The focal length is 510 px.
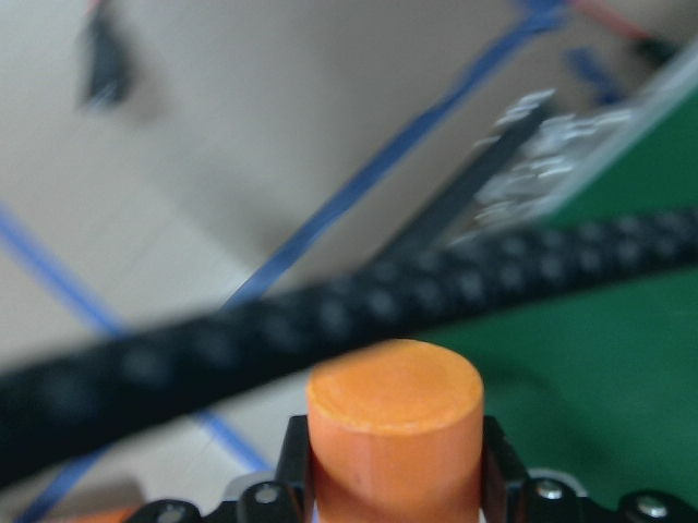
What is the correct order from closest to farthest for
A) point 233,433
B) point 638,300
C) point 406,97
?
point 638,300 < point 406,97 < point 233,433

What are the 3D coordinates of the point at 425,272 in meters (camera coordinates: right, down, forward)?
(0.021, 0.003, 0.145)

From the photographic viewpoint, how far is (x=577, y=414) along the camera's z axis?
0.18 meters

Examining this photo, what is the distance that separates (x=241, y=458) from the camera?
0.26 m

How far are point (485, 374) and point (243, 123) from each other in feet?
0.50

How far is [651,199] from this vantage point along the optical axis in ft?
0.56

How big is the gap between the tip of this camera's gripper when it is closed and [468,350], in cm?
4.4

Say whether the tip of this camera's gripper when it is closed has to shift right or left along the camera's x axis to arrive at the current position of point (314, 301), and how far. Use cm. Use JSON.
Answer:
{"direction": "left", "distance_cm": 2.2}

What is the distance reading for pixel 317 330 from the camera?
12.4 centimetres

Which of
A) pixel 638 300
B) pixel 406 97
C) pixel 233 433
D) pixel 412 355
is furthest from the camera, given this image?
pixel 233 433

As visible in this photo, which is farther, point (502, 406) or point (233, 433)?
point (233, 433)

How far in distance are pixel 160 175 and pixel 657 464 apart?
0.24 meters

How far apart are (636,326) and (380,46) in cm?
15.8

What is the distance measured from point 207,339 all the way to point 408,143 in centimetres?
16.2

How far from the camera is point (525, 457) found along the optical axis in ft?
0.61

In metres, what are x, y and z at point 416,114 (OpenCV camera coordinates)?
(0.030, -0.069, 0.235)

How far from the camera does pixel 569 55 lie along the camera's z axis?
0.756 feet

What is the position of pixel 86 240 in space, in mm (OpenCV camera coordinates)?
(-128, -11, 244)

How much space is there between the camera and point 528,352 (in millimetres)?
180

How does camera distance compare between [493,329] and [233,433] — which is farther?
[233,433]

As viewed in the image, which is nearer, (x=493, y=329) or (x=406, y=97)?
(x=493, y=329)

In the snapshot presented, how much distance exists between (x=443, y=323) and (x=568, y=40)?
162 mm

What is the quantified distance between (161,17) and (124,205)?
8.7 cm

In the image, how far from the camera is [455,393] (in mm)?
125

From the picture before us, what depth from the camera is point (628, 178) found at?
0.559 feet

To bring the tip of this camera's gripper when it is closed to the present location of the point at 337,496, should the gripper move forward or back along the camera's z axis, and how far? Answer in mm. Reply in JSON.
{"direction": "back", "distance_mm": 34}

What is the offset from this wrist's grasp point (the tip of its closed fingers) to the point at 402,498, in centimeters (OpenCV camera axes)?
(0.0, -0.2, -4.1)
